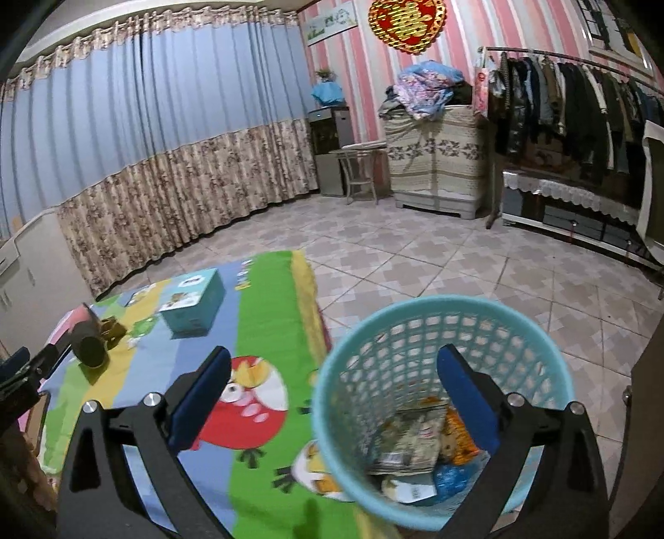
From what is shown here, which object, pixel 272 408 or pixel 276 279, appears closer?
pixel 272 408

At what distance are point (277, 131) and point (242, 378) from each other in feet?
9.262

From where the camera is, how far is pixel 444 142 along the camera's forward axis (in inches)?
60.59

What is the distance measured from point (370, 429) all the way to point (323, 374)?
0.197 metres

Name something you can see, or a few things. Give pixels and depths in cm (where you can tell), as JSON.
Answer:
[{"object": "clothes rack", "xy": [581, 137]}, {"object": "teal plastic basket", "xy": [448, 332], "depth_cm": 29.4}, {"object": "covered cabinet", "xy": [436, 162], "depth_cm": 166.1}]

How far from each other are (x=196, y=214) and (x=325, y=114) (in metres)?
1.680

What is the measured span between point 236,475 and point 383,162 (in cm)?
257.7

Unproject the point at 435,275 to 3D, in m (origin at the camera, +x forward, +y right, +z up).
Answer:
(1.189, 0.503, -0.016)

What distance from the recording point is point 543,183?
1199 millimetres

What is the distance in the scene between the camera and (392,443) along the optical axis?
0.307m

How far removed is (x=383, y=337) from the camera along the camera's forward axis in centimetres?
28.4

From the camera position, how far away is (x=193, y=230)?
2219 mm

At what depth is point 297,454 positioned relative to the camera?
0.168 metres

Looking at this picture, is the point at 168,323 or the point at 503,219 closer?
the point at 168,323

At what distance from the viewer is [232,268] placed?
1.598ft

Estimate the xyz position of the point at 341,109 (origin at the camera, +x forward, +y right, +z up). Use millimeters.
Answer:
(2358, 97, 1758)

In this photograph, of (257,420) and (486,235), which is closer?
(257,420)

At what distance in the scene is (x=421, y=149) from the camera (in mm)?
1689
